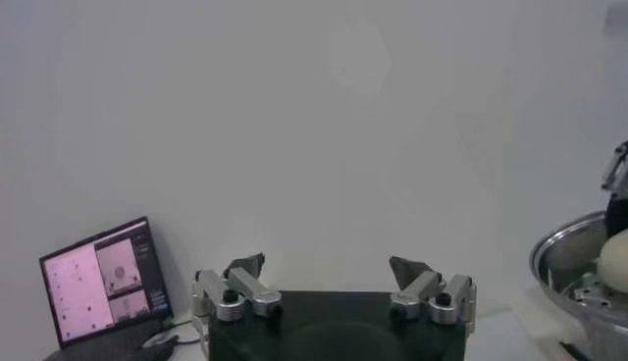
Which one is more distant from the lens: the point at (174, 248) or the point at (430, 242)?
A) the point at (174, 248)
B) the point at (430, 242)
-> A
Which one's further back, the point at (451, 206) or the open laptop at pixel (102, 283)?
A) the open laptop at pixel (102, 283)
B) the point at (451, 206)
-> A
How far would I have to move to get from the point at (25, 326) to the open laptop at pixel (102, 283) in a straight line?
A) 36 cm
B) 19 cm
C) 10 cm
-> A
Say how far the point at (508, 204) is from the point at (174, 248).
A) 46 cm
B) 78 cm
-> B
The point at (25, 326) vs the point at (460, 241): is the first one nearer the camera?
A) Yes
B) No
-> B
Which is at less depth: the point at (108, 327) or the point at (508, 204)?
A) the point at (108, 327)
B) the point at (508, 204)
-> B
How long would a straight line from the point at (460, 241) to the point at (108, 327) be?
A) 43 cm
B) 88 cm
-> B
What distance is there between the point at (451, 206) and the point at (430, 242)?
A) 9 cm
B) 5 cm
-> A
